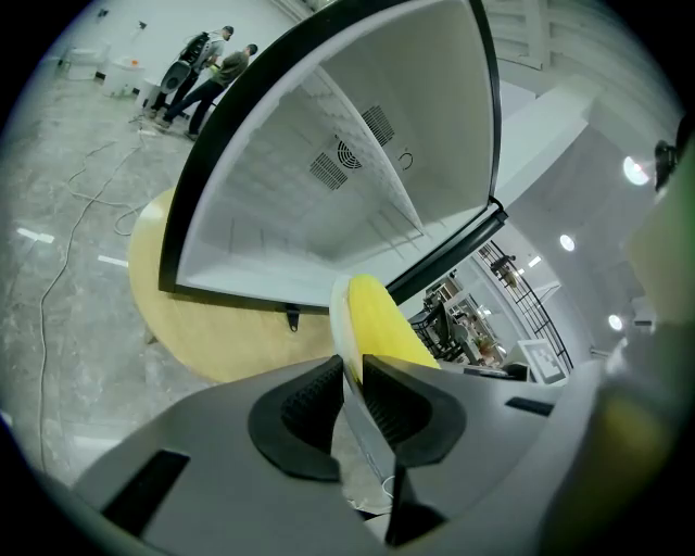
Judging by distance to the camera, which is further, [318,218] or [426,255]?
[318,218]

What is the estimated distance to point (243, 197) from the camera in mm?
277

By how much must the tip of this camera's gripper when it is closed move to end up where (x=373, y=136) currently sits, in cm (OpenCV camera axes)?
(1.7, -20.6, 3.5)

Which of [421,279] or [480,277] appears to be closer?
[421,279]

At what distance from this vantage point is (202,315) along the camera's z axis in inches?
7.23

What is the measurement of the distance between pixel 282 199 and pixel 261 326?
0.27 metres

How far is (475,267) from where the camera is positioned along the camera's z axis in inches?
187.28

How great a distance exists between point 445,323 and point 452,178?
1533 millimetres

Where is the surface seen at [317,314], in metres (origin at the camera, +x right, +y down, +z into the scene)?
(-0.079, 0.090, 0.386)

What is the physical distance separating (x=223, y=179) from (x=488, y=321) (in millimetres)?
6284

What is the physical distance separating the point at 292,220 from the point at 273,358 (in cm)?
30.9

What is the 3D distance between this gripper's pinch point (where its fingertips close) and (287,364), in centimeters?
19.9

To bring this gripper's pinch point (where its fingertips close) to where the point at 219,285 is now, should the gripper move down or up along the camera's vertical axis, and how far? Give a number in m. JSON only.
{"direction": "up", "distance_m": 0.043}

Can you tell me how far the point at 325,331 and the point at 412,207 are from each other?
0.32m

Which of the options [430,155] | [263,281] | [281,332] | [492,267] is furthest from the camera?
[492,267]

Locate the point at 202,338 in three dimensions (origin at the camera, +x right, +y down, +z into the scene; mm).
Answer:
(-196, 81, 167)

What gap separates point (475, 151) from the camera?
0.19 m

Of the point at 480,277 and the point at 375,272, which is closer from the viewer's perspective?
the point at 375,272

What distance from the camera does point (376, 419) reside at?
0.09m

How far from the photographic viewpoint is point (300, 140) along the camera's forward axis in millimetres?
245

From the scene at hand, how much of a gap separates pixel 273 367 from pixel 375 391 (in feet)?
0.66

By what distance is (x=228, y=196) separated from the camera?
25.6 centimetres

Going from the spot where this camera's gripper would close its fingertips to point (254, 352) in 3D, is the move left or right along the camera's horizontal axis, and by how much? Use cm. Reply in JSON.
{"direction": "left", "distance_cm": 15.3}

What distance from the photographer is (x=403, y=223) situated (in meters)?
0.39

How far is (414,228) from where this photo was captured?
373mm

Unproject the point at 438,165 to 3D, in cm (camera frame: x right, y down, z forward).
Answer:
(21.6, -27.5, 33.0)

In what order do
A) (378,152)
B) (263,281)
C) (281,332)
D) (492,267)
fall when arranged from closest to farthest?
(378,152)
(263,281)
(281,332)
(492,267)
